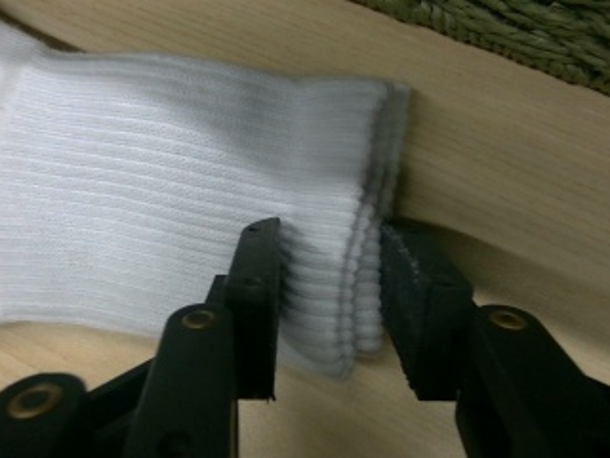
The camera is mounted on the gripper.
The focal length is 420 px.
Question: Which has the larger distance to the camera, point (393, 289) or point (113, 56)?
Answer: point (113, 56)

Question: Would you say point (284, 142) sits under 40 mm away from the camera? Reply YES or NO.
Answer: NO

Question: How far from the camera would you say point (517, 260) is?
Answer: around 110 mm

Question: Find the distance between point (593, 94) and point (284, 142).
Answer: around 83 mm

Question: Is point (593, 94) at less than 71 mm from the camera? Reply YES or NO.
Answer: NO

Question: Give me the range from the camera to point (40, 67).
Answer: around 100 mm

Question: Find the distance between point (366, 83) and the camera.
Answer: around 106 mm

